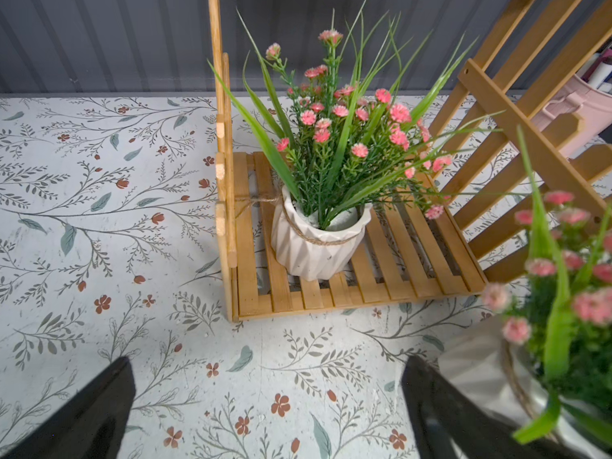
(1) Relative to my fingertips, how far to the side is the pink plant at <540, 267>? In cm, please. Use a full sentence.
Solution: Seen from the wrist camera, the pink plant at <540, 267> is offset from the fingertips by 16.2 centimeters right.
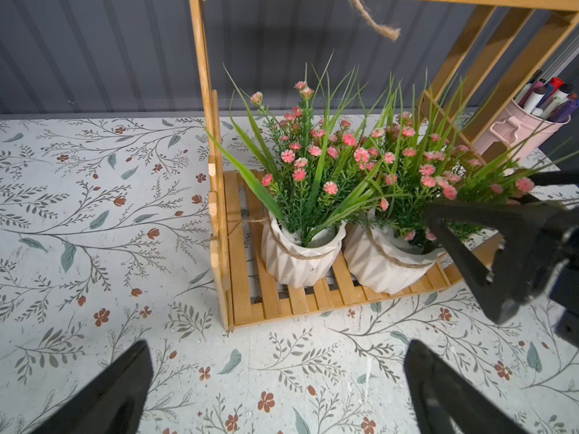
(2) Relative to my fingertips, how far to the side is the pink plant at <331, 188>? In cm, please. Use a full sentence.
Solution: Seen from the wrist camera, the pink plant at <331, 188> is offset from the fingertips by 4.6 centimeters right.
